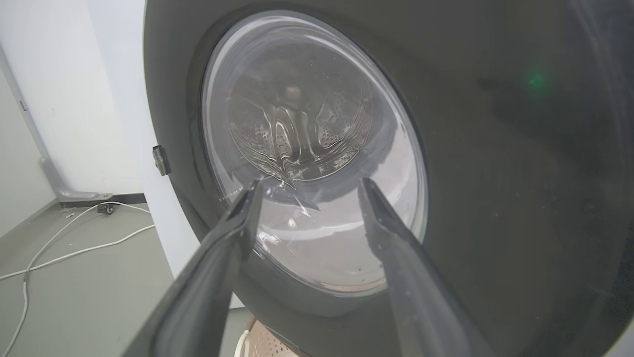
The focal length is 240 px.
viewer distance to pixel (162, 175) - 39.2 cm.
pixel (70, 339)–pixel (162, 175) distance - 56.4 cm.
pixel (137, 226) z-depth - 95.0 cm.
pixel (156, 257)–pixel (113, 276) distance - 12.5 cm.
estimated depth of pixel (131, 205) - 107.7 cm.
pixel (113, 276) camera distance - 73.2 cm.
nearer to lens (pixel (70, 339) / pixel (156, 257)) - Pixel (70, 339).
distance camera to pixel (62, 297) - 66.0 cm.
